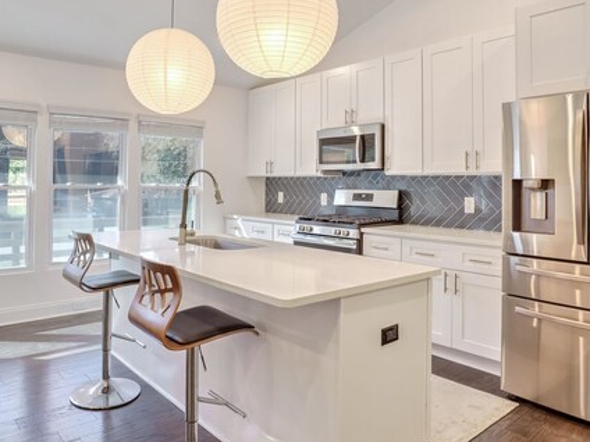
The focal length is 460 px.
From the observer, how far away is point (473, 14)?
381 cm

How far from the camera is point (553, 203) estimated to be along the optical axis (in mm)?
2728

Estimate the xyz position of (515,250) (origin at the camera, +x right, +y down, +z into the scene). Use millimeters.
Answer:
(1293, 170, 2872)

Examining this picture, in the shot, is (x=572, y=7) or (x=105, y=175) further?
(x=105, y=175)

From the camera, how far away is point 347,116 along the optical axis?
434 cm

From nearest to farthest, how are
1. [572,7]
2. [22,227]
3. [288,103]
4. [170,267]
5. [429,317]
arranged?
[170,267] < [429,317] < [572,7] < [22,227] < [288,103]

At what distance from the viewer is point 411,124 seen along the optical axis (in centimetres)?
389

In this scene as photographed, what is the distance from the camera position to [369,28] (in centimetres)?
452

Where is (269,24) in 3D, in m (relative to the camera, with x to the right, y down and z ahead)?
(-0.11, -0.79, 1.82)

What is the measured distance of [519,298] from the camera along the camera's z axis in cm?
288

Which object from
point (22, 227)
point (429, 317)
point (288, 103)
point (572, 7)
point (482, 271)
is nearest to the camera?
point (429, 317)

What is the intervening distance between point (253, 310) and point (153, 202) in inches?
125

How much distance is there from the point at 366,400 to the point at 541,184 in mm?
1713

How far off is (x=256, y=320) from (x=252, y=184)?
370 cm

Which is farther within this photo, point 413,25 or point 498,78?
point 413,25

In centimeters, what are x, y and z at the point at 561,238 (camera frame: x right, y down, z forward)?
(146, 9, 269)

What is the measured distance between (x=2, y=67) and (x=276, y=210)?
3.25 metres

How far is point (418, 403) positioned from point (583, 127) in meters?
1.69

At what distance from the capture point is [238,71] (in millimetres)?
4990

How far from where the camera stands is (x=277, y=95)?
200 inches

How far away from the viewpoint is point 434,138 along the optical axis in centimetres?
375

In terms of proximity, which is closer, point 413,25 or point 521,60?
point 521,60

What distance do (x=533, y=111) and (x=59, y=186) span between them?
393cm
